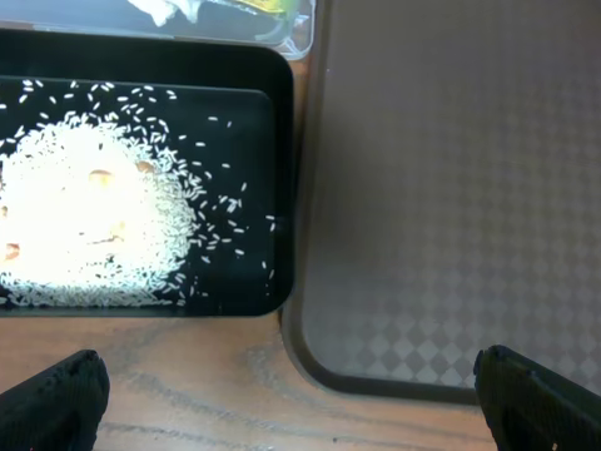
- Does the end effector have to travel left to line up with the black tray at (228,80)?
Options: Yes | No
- Yes
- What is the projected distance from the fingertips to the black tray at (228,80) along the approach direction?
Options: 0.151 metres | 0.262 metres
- 0.262 metres
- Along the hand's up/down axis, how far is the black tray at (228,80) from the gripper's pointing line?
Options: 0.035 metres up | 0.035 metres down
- 0.035 metres up
